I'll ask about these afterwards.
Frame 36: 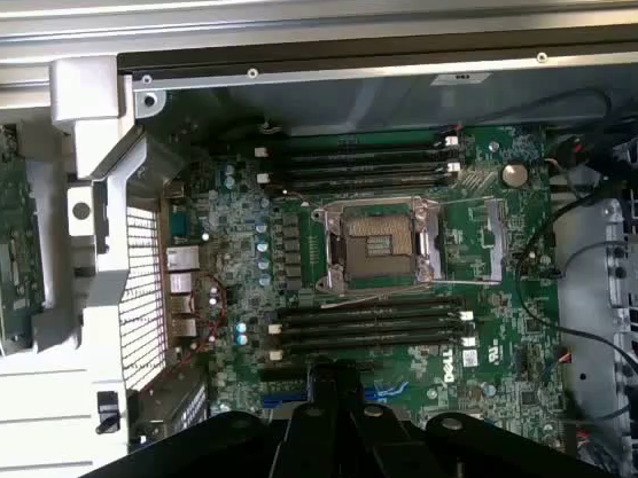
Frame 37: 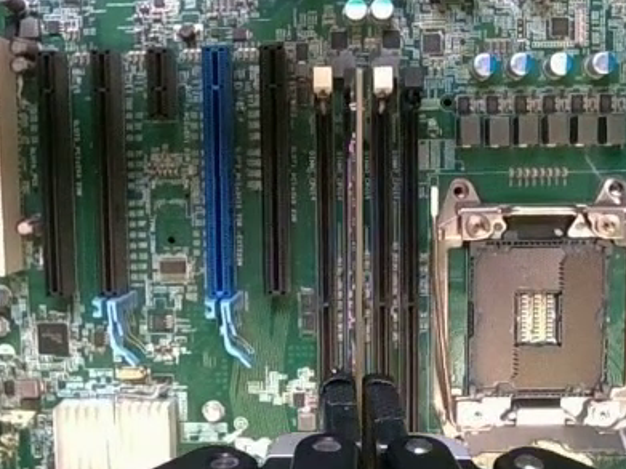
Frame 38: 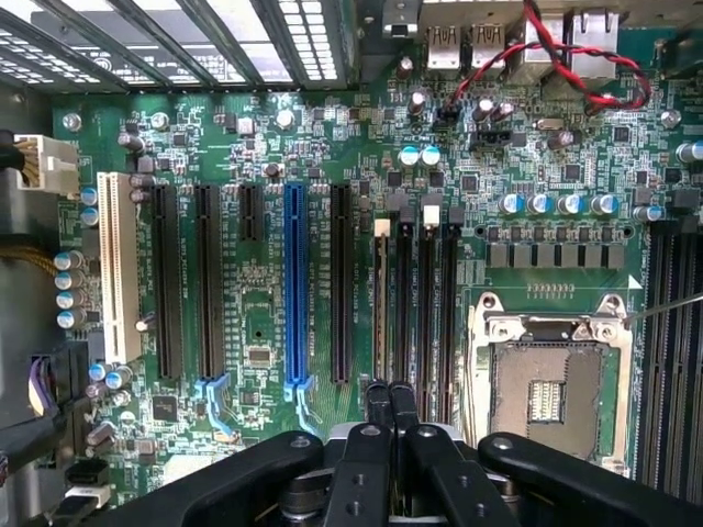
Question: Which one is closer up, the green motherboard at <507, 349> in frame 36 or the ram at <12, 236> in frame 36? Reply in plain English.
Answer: The green motherboard at <507, 349> in frame 36 and the ram at <12, 236> in frame 36 differ in depth, and the closer of them is the ram.

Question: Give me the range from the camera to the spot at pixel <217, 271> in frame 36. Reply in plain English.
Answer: The range from the camera to the spot at pixel <217, 271> in frame 36 is 35.9 centimeters.

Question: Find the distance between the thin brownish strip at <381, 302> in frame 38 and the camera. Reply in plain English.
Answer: From the lens, the thin brownish strip at <381, 302> in frame 38 is about 20.0 centimeters away.

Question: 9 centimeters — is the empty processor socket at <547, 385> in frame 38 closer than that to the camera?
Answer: No

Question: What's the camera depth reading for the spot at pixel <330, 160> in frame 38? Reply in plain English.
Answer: The spot at pixel <330, 160> in frame 38 sits 19.8 centimeters from the camera.

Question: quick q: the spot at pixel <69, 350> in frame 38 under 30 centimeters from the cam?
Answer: Yes

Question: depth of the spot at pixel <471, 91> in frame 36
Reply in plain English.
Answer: The distance from the camera to the spot at pixel <471, 91> in frame 36 comes out to 28.2 centimeters.

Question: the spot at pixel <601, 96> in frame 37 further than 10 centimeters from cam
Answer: Yes

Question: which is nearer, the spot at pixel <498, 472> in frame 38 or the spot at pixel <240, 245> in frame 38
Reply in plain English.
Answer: For the spot at pixel <498, 472> in frame 38 versus the spot at pixel <240, 245> in frame 38, closer to the camera is the spot at pixel <498, 472> in frame 38.

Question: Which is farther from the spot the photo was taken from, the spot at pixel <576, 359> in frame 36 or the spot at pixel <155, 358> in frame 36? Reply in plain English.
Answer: Of the spot at pixel <576, 359> in frame 36 and the spot at pixel <155, 358> in frame 36, the more distant from the viewpoint is the spot at pixel <576, 359> in frame 36.

